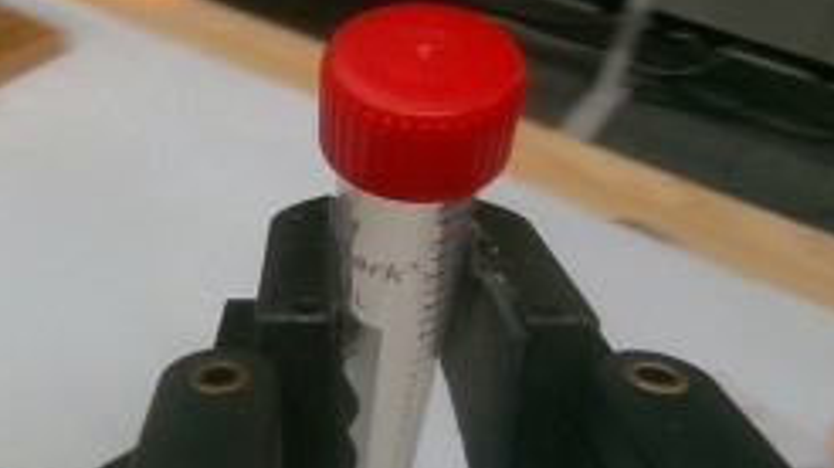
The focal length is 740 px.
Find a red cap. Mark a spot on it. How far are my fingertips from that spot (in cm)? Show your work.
Where the fingertips would meet: pixel (379, 265), depth ≈ 11.2 cm
Red cap: pixel (425, 72), depth ≈ 6.6 cm
Forward = object depth - fingertip depth = 6.6 - 11.2 = -4.6 cm
Right of the fingertips ≈ 0.0 cm
Down from the fingertips ≈ -2.0 cm
Straight-line distance = √(forward² + right² + down²) = √((-4.6)² + 0.0² + (-2.0)²) = 5.0 cm
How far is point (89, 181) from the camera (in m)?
0.376
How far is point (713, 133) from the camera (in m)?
1.683
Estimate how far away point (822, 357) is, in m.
0.326
